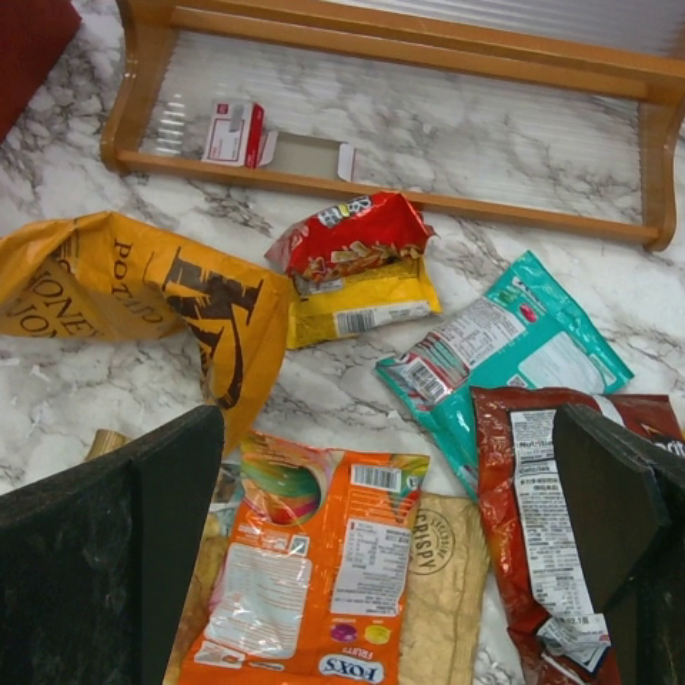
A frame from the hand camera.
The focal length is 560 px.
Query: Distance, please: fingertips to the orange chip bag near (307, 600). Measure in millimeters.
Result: 254 mm
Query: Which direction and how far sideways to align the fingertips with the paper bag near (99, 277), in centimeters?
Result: Left: 17.8 cm
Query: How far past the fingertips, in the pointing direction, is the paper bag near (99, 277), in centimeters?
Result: 16.4 cm
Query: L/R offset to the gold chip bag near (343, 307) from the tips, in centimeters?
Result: Left: 4.5 cm
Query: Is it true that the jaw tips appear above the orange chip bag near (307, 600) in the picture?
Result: Yes
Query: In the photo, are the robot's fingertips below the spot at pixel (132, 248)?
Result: Yes
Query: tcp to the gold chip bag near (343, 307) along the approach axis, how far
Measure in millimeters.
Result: 222 mm
